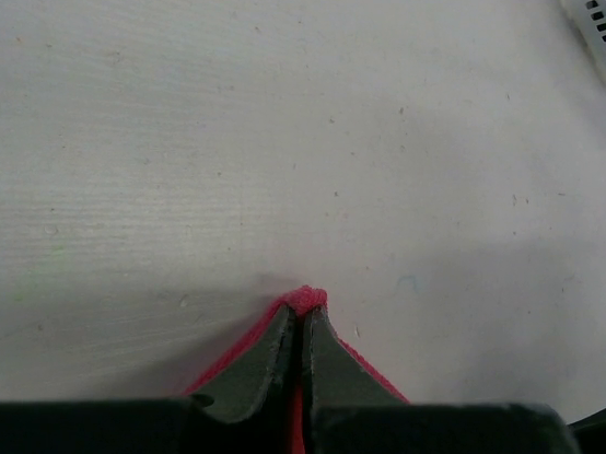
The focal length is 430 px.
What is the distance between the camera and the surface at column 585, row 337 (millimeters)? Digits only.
284
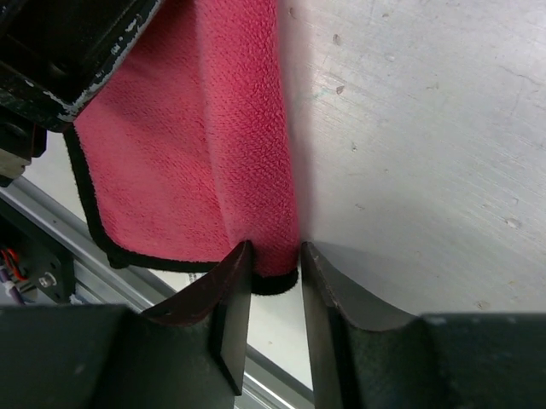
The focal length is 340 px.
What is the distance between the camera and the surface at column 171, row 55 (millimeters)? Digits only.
132
